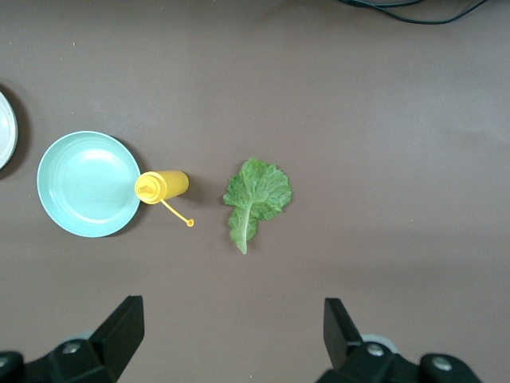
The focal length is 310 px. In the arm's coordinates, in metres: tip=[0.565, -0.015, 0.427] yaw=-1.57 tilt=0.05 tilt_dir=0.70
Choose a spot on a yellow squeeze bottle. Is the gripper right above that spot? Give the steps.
Yellow squeeze bottle: pixel (154, 187)
Going straight down, the gripper lands at: (256, 208)
Offset right in the picture ~ -0.141 m
Offset up in the picture ~ 0.049 m
Picture right, in the arm's axes = (cos(yaw), sin(yaw)) = (cos(-1.57), sin(-1.57)) = (0.001, -1.000)
Picture up, in the arm's axes = (-sin(yaw), cos(yaw)) = (1.000, 0.001)
Move = offset right * picture right + offset up * picture up = -0.141 * (0.001, -1.000) + 0.049 * (1.000, 0.001) = (0.049, 0.141) m
Goal = tip + move = (0.565, -0.015) + (0.049, 0.141) = (0.614, 0.126) m
Length of the move = sqrt(0.049**2 + 0.141**2) = 0.149 m
Lined up (within 0.02 m)? 0.149 >= 0.02, so no
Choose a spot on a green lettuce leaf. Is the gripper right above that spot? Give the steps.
Green lettuce leaf: pixel (259, 191)
Going straight down, the gripper lands at: (256, 208)
Offset right in the picture ~ 0.005 m
Offset up in the picture ~ 0.031 m
Picture right, in the arm's axes = (cos(yaw), sin(yaw)) = (cos(-1.57), sin(-1.57)) = (0.001, -1.000)
Picture up, in the arm's axes = (-sin(yaw), cos(yaw)) = (1.000, 0.001)
Move = offset right * picture right + offset up * picture up = 0.005 * (0.001, -1.000) + 0.031 * (1.000, 0.001) = (0.031, -0.005) m
Goal = tip + move = (0.565, -0.015) + (0.031, -0.005) = (0.596, -0.020) m
Length of the move = sqrt(0.031**2 + (-0.005)**2) = 0.031 m
Lined up (within 0.02 m)? 0.031 >= 0.02, so no
